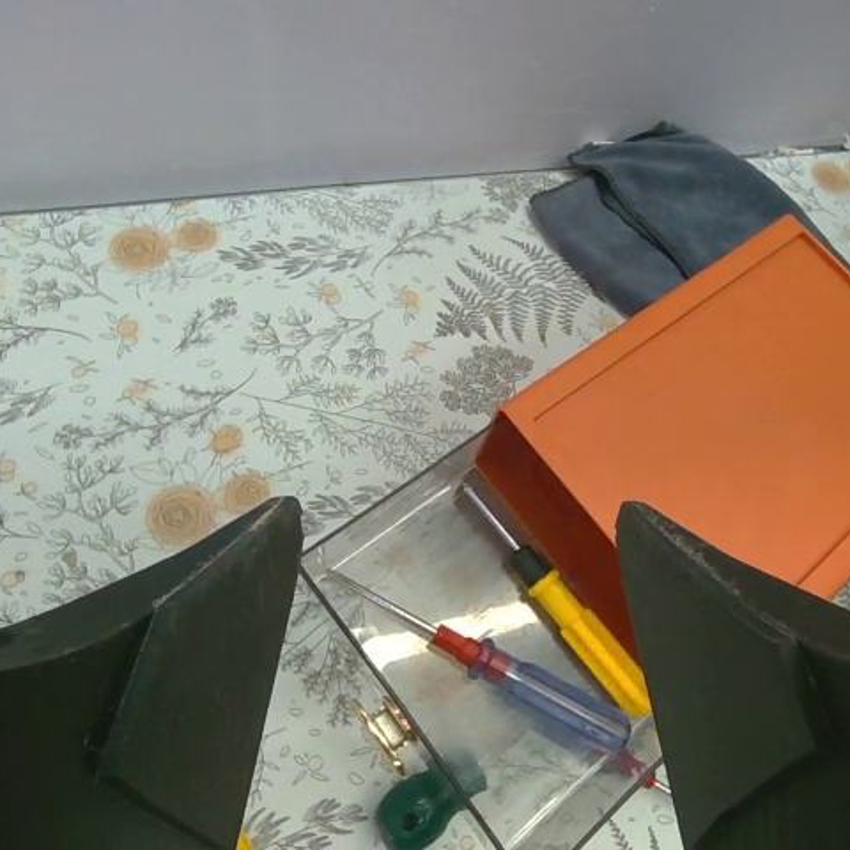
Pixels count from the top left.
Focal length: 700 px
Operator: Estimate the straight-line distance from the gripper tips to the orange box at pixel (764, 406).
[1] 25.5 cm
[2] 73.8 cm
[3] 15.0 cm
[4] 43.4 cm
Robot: 1
